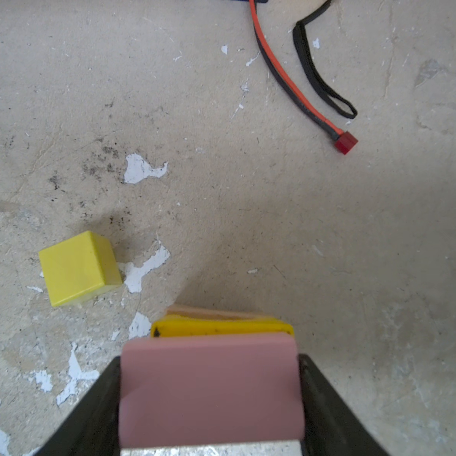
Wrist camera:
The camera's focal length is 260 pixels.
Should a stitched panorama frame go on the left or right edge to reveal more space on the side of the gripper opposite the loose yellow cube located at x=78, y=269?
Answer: Right.
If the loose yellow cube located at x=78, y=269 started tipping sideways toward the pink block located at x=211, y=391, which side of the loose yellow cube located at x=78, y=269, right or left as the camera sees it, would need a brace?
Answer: Right.
